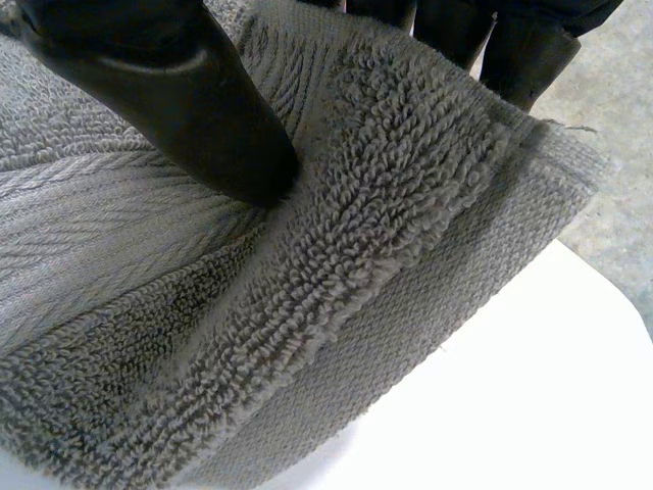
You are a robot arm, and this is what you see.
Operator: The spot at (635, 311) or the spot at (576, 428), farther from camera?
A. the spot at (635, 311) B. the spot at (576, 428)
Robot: A.
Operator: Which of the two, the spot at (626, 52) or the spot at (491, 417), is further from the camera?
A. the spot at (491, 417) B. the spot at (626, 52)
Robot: B.
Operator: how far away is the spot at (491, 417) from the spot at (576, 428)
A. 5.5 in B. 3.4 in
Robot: B.
